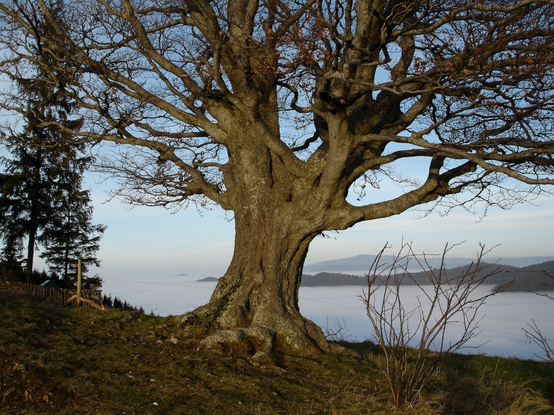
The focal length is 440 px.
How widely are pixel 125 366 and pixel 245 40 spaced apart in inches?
210

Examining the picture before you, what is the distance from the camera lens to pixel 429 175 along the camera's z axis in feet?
25.6

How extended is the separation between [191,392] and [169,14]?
7.03m

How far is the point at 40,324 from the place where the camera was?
657 cm

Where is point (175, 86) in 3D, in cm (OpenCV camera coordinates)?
(-197, -235, 848)

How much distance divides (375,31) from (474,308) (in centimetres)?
421

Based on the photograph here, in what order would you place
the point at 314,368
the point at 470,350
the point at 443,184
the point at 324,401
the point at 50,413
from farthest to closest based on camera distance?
1. the point at 470,350
2. the point at 443,184
3. the point at 314,368
4. the point at 324,401
5. the point at 50,413

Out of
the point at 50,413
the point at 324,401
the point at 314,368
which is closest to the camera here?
the point at 50,413

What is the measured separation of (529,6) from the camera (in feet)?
18.4

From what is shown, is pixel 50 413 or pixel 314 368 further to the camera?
pixel 314 368

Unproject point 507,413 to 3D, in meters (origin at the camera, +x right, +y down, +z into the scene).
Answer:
(2.45, 2.19, 4.64)

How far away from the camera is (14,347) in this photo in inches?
205

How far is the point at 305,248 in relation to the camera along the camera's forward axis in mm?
7938

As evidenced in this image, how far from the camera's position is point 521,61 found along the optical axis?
562 centimetres

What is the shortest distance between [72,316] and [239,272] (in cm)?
295

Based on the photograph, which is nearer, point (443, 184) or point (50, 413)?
point (50, 413)

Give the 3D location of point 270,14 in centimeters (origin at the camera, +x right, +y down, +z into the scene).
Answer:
(-11, -322, 729)

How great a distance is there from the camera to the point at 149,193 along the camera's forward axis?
10047 millimetres

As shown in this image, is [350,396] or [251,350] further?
[251,350]

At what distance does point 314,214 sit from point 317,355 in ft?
7.53

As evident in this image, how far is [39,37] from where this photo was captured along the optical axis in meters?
8.00

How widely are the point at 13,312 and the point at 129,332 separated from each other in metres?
1.75

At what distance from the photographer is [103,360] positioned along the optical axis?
5453 mm
